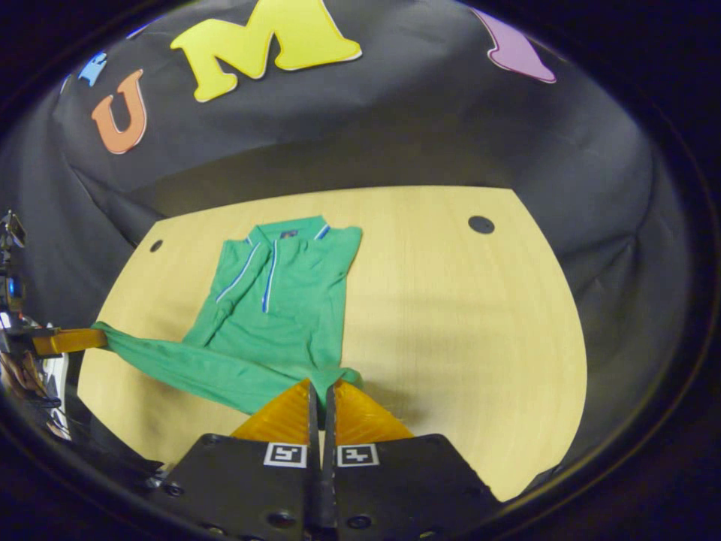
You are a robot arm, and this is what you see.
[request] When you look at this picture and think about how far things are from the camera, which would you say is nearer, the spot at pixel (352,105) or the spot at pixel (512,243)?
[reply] the spot at pixel (352,105)
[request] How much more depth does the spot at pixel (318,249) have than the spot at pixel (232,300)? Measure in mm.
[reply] 66 mm
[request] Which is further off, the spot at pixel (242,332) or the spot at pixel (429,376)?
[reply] the spot at pixel (242,332)
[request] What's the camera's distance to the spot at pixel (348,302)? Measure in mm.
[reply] 342 mm
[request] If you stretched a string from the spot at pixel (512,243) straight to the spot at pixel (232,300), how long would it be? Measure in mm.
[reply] 505 mm
